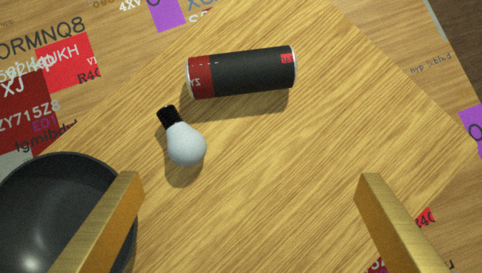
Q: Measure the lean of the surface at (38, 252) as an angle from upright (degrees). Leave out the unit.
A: 57
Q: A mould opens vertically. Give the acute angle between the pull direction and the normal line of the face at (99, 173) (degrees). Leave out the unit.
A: 39
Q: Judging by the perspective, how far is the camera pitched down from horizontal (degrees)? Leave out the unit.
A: 83
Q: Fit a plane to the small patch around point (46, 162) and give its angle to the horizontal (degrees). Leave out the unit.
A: 65
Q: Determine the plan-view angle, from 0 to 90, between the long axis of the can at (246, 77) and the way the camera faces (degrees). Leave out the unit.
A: 80
